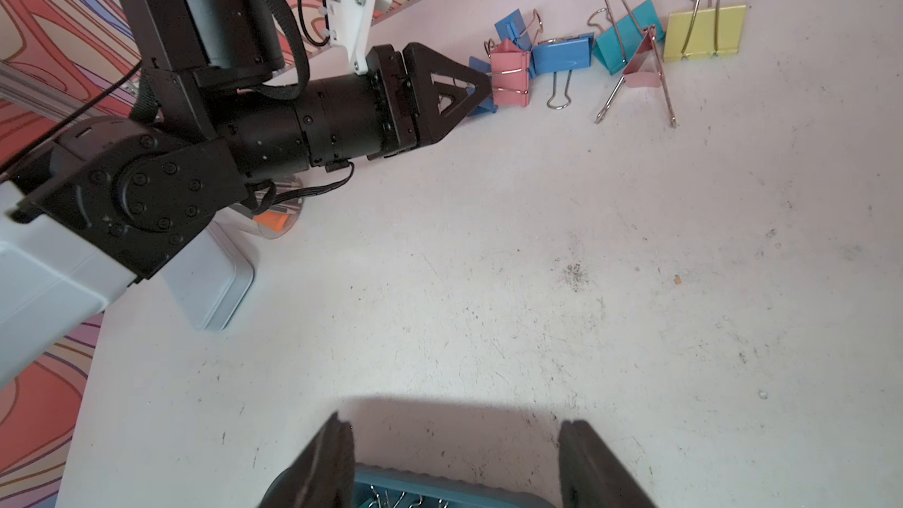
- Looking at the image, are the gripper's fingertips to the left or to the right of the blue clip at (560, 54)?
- Left.
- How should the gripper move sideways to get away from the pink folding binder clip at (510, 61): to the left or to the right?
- Left.
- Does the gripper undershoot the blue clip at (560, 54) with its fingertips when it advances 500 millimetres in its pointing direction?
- No.
